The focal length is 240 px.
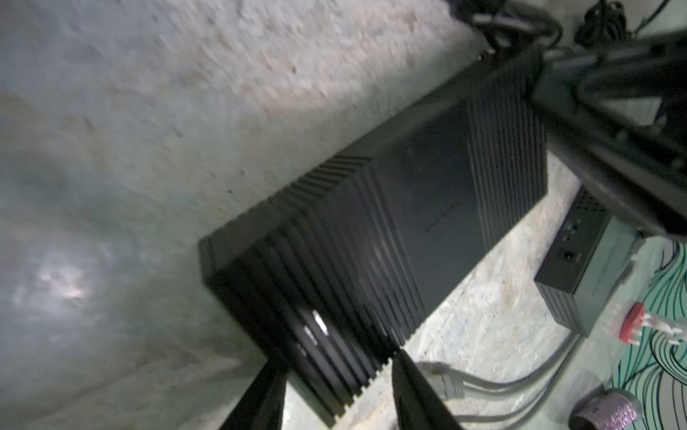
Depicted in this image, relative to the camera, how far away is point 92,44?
0.055 meters

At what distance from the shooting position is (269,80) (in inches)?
2.95

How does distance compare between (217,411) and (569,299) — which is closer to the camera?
(217,411)

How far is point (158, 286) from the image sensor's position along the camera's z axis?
7.1cm

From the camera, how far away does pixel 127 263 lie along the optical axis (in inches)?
2.61

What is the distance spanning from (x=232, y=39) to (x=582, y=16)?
0.735 feet

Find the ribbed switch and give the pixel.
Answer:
(409, 223)

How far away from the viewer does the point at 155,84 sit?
0.062 metres

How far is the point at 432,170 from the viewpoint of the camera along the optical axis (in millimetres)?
79

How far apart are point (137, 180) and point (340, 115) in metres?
0.065

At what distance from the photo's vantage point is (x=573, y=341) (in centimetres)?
29.9

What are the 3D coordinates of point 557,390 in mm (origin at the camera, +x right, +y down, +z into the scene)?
(282, 203, 309)

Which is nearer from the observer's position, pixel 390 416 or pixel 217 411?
pixel 217 411

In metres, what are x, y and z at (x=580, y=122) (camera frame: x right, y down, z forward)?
(0.090, -0.034, 0.089)

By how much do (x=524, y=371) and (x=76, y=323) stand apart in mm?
327

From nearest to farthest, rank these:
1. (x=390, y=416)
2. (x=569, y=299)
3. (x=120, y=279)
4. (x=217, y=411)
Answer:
(x=120, y=279) < (x=217, y=411) < (x=390, y=416) < (x=569, y=299)

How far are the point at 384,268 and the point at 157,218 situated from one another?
68mm

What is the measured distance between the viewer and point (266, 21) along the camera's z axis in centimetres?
7.1
